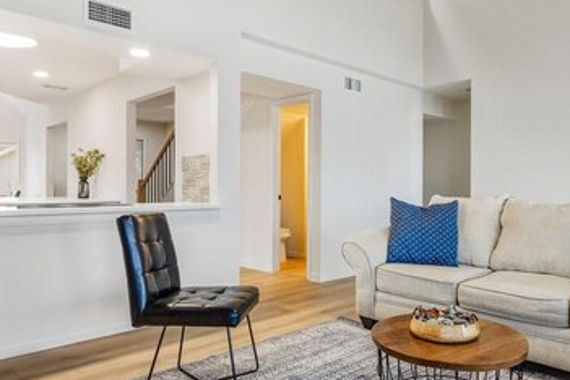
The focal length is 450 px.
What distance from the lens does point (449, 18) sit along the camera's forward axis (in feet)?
18.9

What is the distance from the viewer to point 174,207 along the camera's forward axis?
11.7ft

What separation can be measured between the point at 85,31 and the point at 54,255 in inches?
58.3

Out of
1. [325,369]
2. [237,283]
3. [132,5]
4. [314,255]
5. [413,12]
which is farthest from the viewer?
[413,12]

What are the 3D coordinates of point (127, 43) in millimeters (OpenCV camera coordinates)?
(-1103, -1045, 3287)

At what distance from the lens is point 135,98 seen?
521 cm

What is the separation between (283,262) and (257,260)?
60 centimetres

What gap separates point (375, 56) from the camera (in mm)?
5342

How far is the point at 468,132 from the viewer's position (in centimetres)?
712

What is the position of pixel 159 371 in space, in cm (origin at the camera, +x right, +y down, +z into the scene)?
(-70, 103, 264)

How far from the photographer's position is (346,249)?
3366 mm

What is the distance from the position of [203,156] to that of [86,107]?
3.04m

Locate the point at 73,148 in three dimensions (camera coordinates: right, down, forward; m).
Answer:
(-2.92, -0.58, 6.57)

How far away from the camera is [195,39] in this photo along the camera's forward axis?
3.60 m

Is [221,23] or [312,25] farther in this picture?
[312,25]

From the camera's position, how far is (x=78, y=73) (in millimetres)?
5267

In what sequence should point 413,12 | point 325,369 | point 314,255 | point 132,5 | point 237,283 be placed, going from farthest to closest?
point 413,12, point 314,255, point 237,283, point 132,5, point 325,369

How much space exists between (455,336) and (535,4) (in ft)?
15.6

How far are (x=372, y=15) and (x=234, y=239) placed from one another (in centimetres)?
324

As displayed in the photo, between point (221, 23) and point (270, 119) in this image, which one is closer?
point (221, 23)

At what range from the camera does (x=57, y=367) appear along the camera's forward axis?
2.76 metres

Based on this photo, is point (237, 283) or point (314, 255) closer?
point (237, 283)

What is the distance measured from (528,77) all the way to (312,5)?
2.68 m
